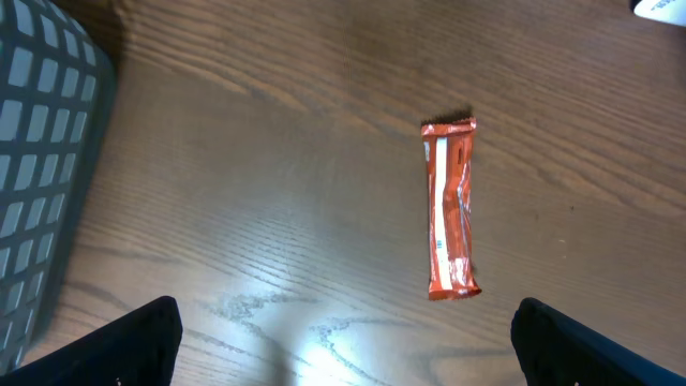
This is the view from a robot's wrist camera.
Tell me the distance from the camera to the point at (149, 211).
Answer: ~353 mm
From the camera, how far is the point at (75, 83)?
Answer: ~272 mm
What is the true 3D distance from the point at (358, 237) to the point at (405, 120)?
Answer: ~128 mm
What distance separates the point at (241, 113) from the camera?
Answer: ~347 mm
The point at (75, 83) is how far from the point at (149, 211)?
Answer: ~134 mm
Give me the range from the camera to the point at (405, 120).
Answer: ~351 mm
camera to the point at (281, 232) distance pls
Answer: ~357 mm
